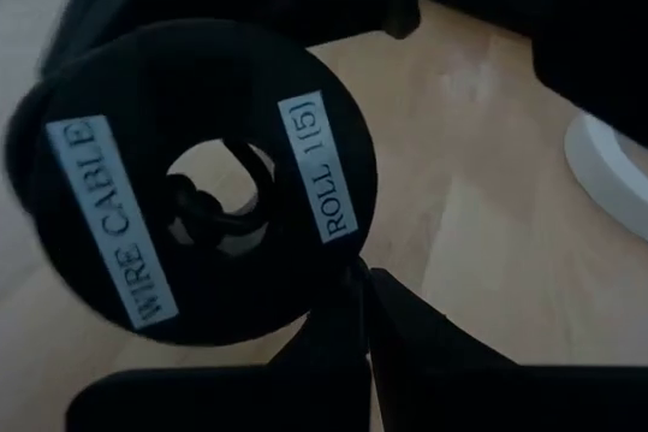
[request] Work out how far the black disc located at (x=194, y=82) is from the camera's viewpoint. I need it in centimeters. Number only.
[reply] 7.9
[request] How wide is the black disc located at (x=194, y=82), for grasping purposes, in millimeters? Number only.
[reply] 72
